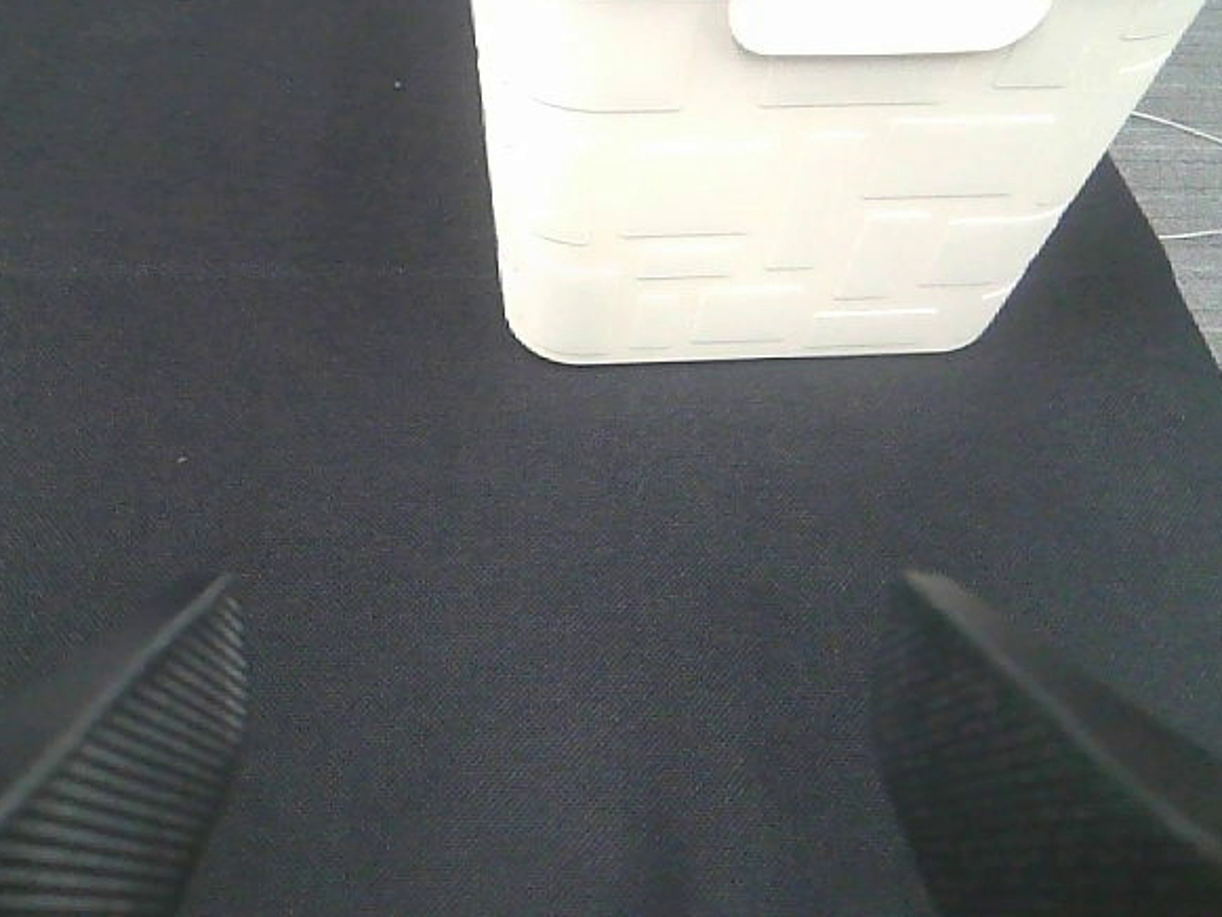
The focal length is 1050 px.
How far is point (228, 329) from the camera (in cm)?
41.6
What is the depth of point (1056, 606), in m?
0.359
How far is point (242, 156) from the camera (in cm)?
47.7
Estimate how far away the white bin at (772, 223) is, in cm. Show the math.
Real size ≈ 19.5 cm
Opposite edges: (486, 136), (1115, 136)
Apparent size = 1115 - 486 = 629 px
Distance from the camera = focal length × real size / apparent size = 1050 × 19.5 / 629 = 32.6 cm
